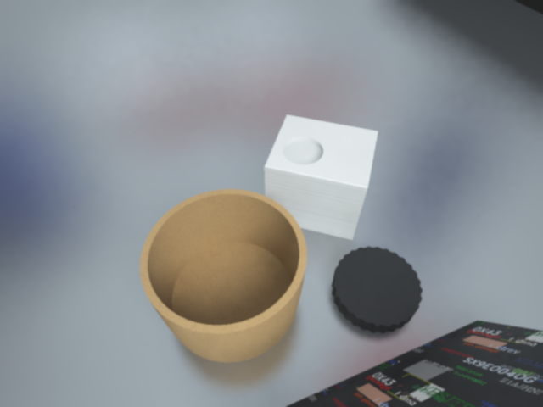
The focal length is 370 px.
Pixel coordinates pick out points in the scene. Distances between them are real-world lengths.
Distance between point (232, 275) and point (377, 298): 3.5 inches
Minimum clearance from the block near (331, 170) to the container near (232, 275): 0.7 inches
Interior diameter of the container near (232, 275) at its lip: 3.1 inches
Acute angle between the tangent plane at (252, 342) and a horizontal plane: 88°
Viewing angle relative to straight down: 39°
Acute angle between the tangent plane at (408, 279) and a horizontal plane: 0°
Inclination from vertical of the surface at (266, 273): 90°
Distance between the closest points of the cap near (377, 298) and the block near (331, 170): 0.5 inches
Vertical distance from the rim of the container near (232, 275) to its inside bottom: 1.9 inches
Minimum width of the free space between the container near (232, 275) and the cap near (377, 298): 0.8 inches
